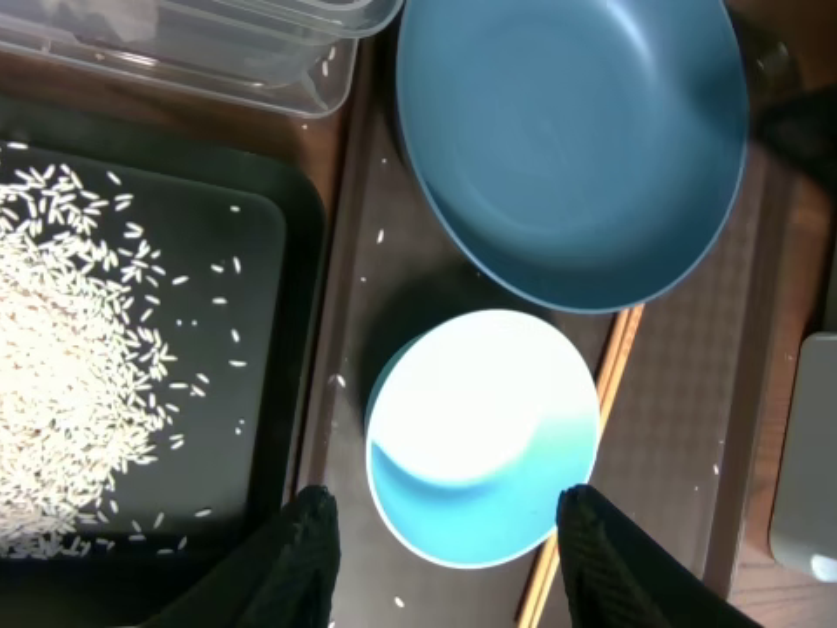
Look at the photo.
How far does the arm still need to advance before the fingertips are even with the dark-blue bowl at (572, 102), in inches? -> Along where the gripper points, the separation between its tips and the dark-blue bowl at (572, 102) is 10.5 inches.
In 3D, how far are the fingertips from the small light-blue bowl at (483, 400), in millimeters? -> The distance separating the small light-blue bowl at (483, 400) from the fingertips is 209 millimeters.
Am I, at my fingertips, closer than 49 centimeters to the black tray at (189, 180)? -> yep
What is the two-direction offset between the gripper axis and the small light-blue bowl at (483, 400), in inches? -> The in-plane displacement from the gripper axis to the small light-blue bowl at (483, 400) amounts to 0.9 inches right and 4.0 inches down.
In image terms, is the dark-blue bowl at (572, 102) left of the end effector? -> nope
